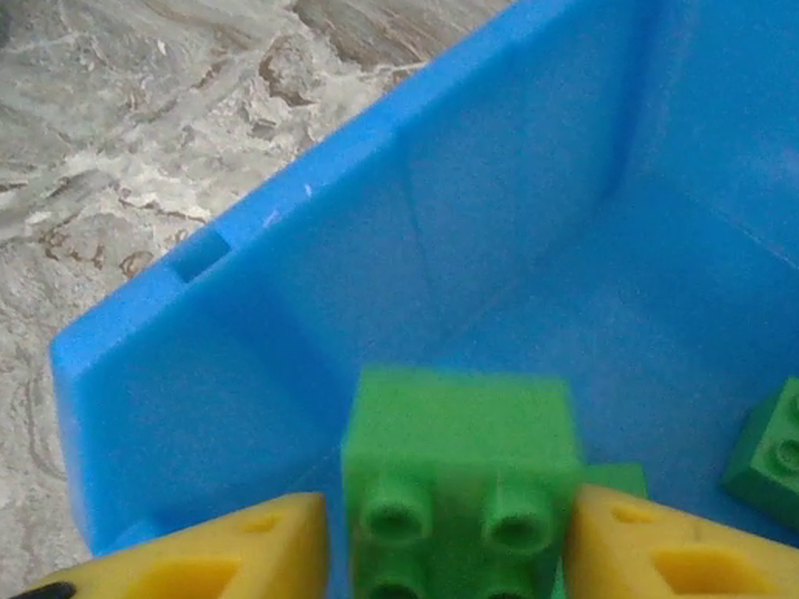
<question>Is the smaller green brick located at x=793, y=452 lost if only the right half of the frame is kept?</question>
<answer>no</answer>
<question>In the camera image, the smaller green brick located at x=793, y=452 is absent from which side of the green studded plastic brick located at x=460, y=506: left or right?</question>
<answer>left</answer>
